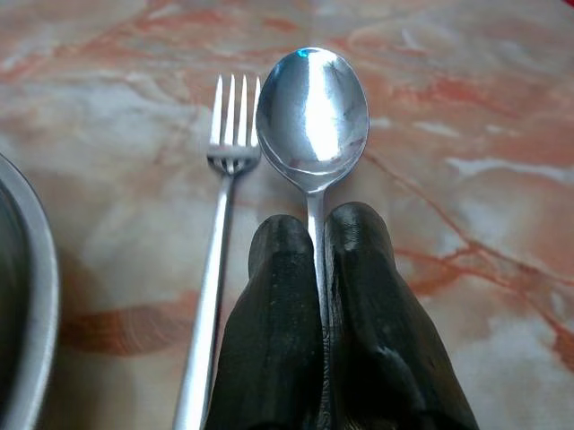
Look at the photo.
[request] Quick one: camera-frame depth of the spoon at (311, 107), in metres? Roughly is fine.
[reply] It's about 0.13 m away.
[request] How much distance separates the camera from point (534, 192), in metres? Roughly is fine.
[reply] Point (534, 192) sits about 0.15 m away.
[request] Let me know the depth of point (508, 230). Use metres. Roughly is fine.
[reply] Approximately 0.14 m.
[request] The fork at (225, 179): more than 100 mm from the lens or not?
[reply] Yes.
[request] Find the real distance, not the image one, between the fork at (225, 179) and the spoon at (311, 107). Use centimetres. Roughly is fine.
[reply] About 5 cm apart.
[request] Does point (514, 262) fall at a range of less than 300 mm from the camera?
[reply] Yes.
